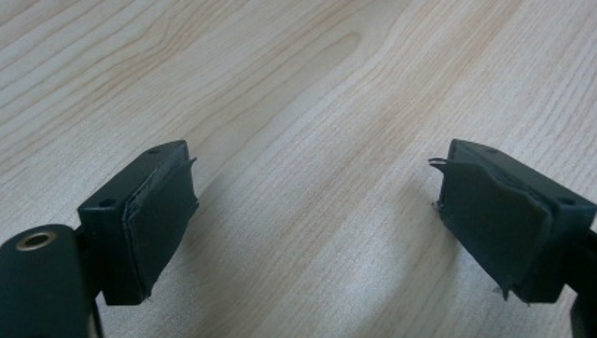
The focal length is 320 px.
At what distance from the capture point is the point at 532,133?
4.71 inches

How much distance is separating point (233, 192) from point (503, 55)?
0.406ft

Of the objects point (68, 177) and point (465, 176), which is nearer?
point (465, 176)

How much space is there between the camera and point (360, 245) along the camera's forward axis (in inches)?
4.09

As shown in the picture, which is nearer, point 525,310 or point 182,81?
point 525,310

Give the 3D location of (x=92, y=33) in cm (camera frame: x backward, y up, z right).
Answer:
(-13.6, 5.9, -8.9)

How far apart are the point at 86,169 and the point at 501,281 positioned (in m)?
0.131

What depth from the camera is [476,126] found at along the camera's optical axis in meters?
0.121

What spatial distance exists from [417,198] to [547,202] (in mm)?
47

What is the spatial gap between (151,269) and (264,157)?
0.181ft

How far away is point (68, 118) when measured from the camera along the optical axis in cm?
12.0

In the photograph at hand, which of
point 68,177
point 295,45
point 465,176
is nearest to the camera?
point 465,176

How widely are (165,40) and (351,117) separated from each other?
85 mm

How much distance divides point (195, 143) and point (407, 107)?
0.081 metres

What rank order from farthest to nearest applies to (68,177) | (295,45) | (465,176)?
(295,45)
(68,177)
(465,176)

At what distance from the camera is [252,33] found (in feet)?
0.449

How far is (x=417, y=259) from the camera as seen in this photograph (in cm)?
10.2

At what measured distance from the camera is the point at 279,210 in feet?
0.354

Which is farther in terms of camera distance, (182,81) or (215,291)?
(182,81)

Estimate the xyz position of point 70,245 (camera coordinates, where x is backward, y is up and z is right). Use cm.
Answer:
(-6.0, -1.5, -4.4)

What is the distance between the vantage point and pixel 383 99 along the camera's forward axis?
0.125m

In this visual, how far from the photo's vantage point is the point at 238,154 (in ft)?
0.378

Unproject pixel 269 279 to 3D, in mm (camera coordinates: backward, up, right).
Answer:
(-100, -35, -9)
